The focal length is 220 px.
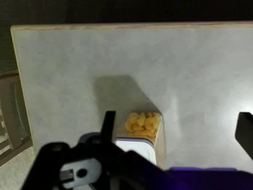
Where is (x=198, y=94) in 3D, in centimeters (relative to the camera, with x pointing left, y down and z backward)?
(-16.9, -0.2, -50.9)

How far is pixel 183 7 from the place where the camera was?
43.32 inches

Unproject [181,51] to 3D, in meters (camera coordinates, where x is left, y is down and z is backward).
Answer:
(-0.124, -0.096, -0.490)

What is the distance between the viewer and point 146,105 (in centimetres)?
55.9

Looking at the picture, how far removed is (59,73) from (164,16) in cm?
74.6

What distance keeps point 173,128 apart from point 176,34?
0.758ft

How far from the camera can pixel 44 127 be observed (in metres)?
0.681

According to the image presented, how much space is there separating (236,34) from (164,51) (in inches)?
6.02

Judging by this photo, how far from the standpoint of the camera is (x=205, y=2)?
106.4cm

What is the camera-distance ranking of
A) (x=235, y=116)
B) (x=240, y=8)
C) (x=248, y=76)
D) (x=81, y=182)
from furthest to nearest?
1. (x=240, y=8)
2. (x=235, y=116)
3. (x=248, y=76)
4. (x=81, y=182)

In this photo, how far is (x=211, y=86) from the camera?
1.624 ft

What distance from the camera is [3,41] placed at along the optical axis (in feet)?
4.954

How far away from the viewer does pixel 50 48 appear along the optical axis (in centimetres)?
58.3

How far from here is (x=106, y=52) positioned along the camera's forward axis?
1.783 feet

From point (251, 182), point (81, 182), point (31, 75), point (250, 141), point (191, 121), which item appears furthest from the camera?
point (31, 75)

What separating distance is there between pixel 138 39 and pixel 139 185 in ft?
1.510

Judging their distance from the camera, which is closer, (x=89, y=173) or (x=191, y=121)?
(x=89, y=173)

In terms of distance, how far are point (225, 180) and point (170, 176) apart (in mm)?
25

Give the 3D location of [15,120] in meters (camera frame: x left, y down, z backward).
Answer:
(0.515, 0.119, -1.058)

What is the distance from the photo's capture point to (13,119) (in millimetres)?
1053

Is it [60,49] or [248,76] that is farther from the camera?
[60,49]

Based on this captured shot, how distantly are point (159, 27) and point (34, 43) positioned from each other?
331mm
